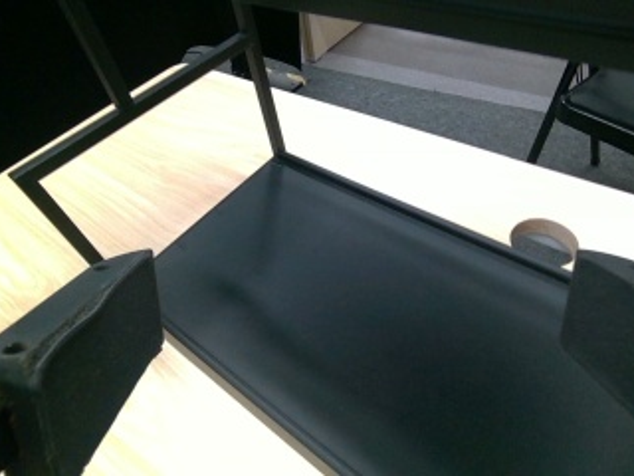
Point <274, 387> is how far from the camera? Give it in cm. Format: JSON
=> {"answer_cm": 27.7}
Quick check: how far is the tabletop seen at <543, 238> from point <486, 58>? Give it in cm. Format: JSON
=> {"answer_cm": 166.9}
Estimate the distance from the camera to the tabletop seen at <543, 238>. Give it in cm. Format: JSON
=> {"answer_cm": 34.2}
